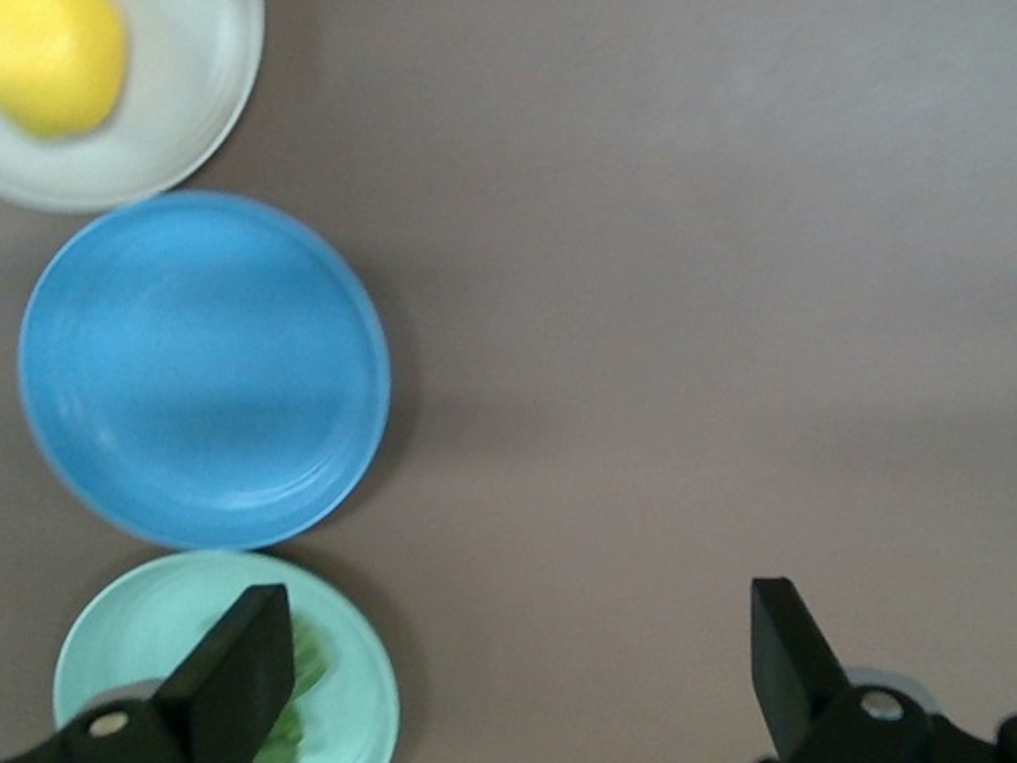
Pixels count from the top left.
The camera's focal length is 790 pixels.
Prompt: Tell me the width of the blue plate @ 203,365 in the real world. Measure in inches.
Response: My estimate is 7.8 in.

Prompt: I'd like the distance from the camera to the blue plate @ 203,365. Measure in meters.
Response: I'd estimate 0.438 m.

